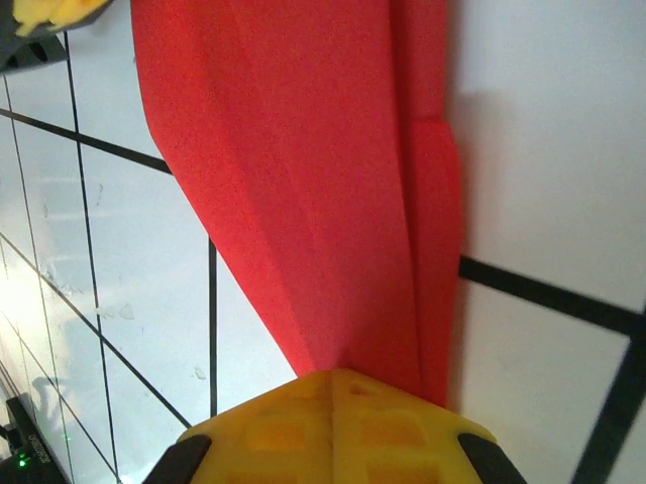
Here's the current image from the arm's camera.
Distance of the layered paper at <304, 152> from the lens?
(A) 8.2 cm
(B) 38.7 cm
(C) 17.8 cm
(A)
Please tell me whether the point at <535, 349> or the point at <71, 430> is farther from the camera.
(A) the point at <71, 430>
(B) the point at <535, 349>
(A)
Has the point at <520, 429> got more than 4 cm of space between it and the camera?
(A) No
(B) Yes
(B)
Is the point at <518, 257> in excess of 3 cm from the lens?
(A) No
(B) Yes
(B)
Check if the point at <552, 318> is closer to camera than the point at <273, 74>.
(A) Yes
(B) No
(A)
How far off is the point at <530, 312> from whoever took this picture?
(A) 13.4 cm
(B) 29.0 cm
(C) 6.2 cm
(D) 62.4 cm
(C)
